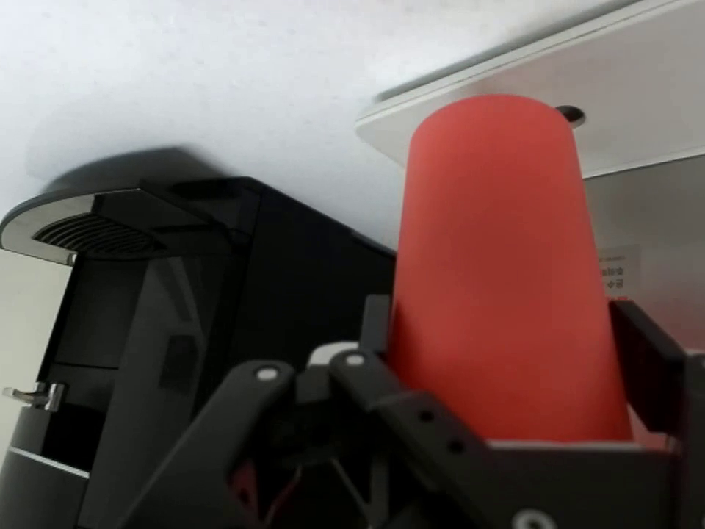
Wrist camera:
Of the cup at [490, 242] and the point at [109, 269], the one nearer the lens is the cup at [490, 242].
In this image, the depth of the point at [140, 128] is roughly 350 millimetres.
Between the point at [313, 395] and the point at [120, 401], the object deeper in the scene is the point at [120, 401].
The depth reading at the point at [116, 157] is 397 millimetres.
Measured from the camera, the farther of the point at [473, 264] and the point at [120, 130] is the point at [120, 130].
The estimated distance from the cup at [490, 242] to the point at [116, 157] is 331 millimetres.
